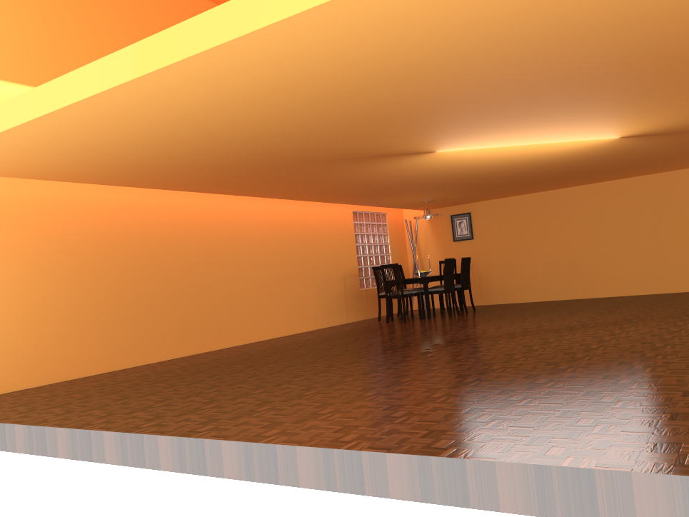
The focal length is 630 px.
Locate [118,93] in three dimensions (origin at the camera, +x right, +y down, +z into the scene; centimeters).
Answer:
(-116, -85, 325)

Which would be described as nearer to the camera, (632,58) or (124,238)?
(632,58)

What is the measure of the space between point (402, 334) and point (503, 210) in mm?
4269

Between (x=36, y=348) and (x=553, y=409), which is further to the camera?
(x=36, y=348)

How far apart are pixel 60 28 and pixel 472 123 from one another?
403 centimetres

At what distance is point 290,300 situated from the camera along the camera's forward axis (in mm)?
8412

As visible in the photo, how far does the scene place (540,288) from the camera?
9.97m

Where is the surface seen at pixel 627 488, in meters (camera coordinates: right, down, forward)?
(0.84, 0.68, 1.87)

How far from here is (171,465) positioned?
2.98 meters

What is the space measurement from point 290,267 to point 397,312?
289cm

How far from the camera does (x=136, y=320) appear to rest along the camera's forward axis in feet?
20.9

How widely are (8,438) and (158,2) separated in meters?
5.09

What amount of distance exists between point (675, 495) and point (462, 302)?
309 inches

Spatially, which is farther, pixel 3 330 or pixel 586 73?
pixel 3 330

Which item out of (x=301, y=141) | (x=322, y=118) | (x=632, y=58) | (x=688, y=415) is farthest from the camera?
(x=301, y=141)

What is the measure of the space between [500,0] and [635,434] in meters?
1.75

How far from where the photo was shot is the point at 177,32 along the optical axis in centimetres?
288

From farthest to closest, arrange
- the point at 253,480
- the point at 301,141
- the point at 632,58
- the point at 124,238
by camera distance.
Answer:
the point at 124,238 → the point at 301,141 → the point at 632,58 → the point at 253,480

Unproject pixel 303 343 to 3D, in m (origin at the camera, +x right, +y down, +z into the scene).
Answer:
(-0.46, 0.93, 7.01)

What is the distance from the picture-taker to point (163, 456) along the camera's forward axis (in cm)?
301

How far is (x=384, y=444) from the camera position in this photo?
245 centimetres

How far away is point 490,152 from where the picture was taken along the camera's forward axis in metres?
6.00

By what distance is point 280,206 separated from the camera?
8.45 m
